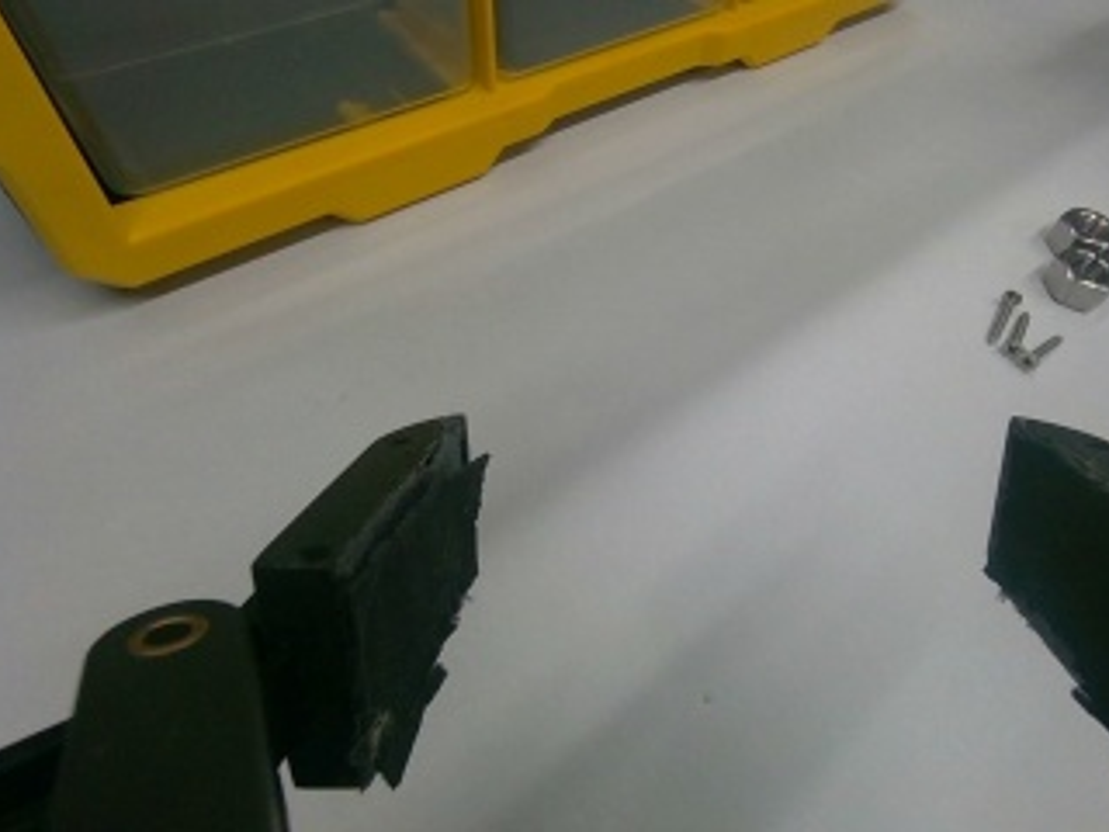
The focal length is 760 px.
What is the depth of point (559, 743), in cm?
16.3
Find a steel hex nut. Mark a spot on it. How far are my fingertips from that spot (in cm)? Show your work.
Where the fingertips would meet: pixel (733, 466), depth ~ 11.4 cm
Steel hex nut: pixel (1079, 272), depth ~ 26.7 cm
Forward = object depth - fingertip depth = 26.7 - 11.4 = 15.3 cm
Right of the fingertips ~ 13.7 cm
Down from the fingertips ~ -5.9 cm
Straight-line distance = sqrt(forward**2 + right**2 + down**2) = sqrt(15.3**2 + 13.7**2 + (-5.9)**2) = 21.4 cm
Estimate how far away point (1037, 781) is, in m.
0.17
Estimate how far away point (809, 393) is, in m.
0.23
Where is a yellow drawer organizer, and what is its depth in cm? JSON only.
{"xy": [181, 126], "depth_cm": 20.4}
